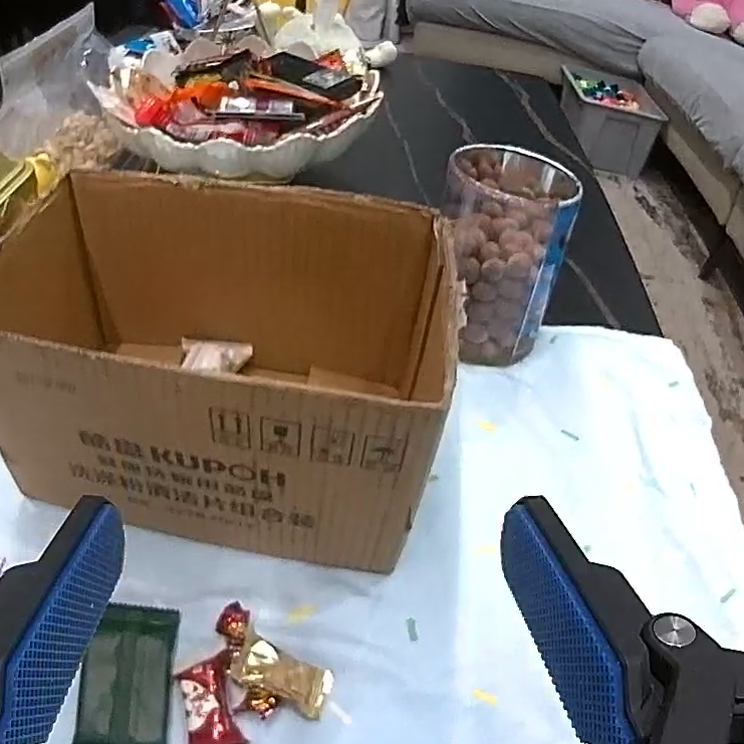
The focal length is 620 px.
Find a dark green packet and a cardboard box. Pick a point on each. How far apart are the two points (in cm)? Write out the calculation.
Dark green packet: at (121, 718), depth: about 25.2 cm
Cardboard box: at (305, 455), depth: about 25.7 cm
Offset across the image: about 16.5 cm
Depth offset = 25.7 - 25.2 = 0.5 cm
Total distance = sqrt(offset across the image^2 + depth offset^2) = sqrt(16.5^2 + 0.5^2) = 16.5 cm
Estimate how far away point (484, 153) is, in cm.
43.8
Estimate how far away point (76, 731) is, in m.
0.244
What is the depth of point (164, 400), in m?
0.249
